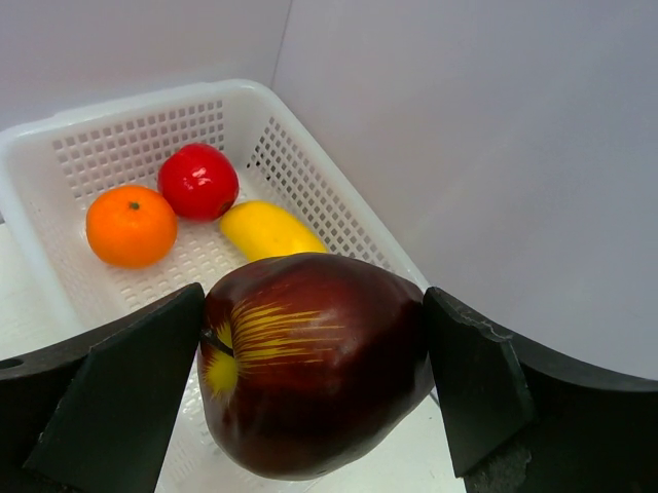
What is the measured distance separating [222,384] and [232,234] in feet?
0.989

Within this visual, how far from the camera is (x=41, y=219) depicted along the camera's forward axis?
1.040 ft

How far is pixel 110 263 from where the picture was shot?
34.7cm

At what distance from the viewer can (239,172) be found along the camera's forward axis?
487 mm

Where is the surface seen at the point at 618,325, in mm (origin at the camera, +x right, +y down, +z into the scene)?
(213, 53, 293)

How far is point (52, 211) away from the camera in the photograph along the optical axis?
0.351 metres

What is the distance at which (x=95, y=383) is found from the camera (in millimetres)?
82

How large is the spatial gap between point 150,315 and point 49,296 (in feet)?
0.680

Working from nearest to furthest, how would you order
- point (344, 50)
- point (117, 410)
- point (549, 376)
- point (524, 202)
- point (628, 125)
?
point (549, 376)
point (117, 410)
point (628, 125)
point (524, 202)
point (344, 50)

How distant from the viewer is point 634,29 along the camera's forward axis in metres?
0.218

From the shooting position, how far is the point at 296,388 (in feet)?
0.347

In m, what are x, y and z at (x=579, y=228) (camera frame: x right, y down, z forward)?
(0.178, -0.017, 0.284)

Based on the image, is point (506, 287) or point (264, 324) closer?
point (264, 324)

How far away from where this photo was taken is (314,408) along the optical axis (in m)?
0.106

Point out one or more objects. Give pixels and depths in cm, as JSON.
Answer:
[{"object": "basket", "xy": [308, 195], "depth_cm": 43.1}, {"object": "apple", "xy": [319, 339], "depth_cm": 11.0}]

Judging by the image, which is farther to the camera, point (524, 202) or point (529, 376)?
point (524, 202)

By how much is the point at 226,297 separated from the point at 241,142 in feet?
1.222

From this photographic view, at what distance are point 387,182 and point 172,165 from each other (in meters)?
0.208
